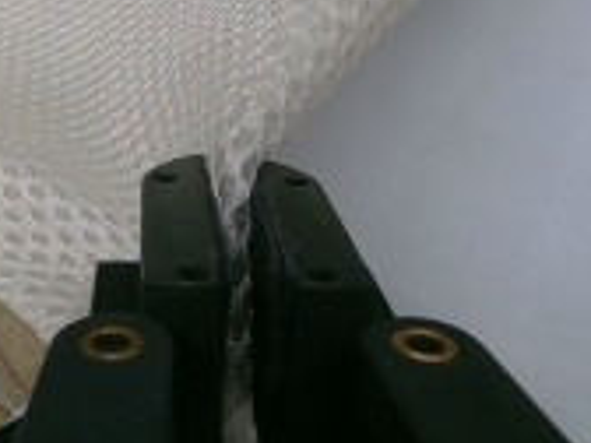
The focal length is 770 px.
distance from camera to the spot at (395,156)? A rough figure will do. Say it as you would aloud.
One hundred seventy millimetres.

Between the spot at (1,43) and the spot at (399,33), how far is it? A rough figure will do. Say it as you would aloud.
Ninety-five millimetres.

Quick one: depth of the spot at (399,33)? A rough figure will do. Say it as you would aloud.
One hundred eighty-seven millimetres.

